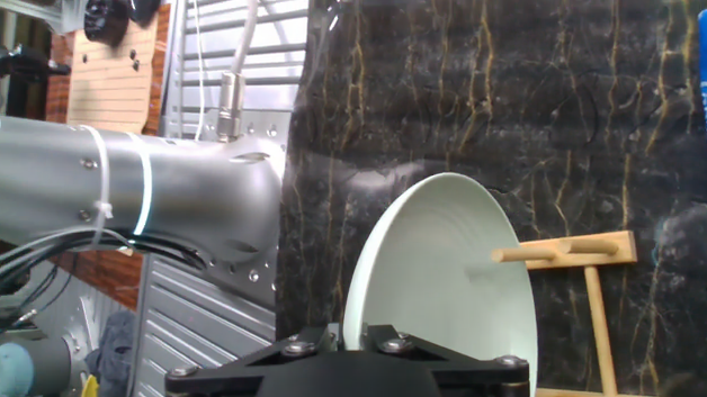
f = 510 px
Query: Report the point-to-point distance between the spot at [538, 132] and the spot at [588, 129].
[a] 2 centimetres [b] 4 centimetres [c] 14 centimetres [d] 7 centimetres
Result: [b]
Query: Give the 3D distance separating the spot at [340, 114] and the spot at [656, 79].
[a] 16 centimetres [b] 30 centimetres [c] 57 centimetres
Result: [b]
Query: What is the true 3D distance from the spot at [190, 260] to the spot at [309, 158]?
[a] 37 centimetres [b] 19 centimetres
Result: [b]
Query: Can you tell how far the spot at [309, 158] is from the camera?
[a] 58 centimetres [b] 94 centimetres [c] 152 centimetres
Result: [a]
